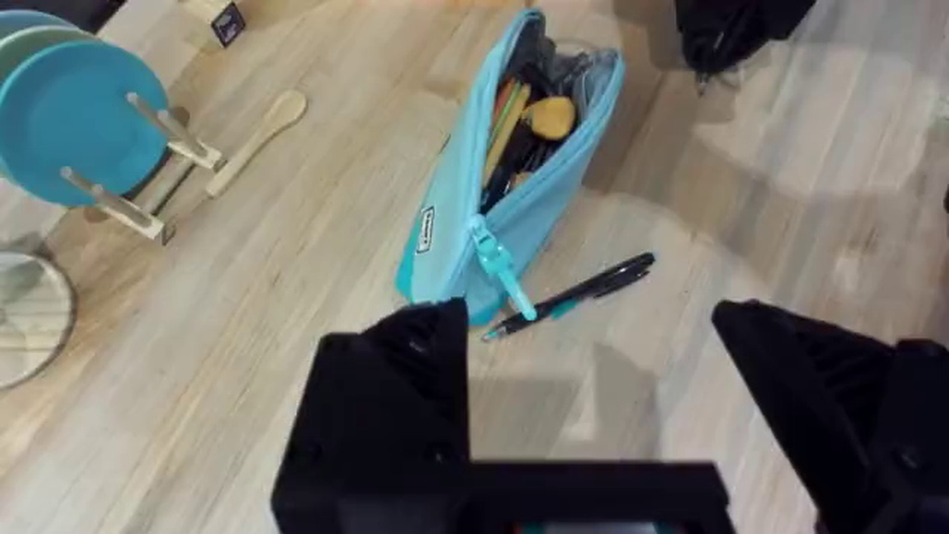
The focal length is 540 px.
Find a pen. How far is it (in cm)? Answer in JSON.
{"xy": [571, 297], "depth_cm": 40.4}
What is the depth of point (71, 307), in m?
0.395
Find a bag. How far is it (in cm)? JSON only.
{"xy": [510, 163], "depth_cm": 40.4}
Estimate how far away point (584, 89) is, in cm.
41.4
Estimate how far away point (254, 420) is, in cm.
38.1
